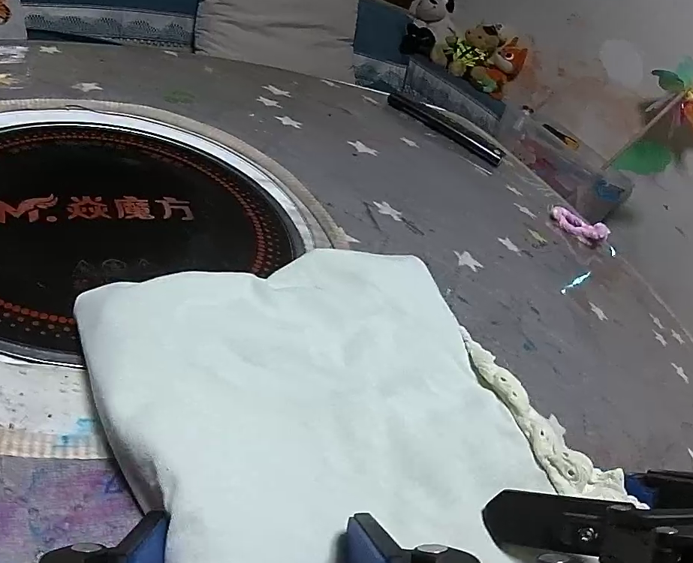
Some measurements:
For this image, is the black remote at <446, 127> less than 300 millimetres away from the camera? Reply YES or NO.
NO
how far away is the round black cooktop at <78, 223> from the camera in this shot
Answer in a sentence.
The range from the camera to the round black cooktop at <78, 223> is 268 millimetres.
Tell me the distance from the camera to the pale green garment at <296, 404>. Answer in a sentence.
From the lens, the pale green garment at <296, 404> is about 182 millimetres away.
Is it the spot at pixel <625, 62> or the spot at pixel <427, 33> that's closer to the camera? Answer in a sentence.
Comparing how far the spot at pixel <625, 62> and the spot at pixel <427, 33> are from the camera, the nearer is the spot at pixel <625, 62>.
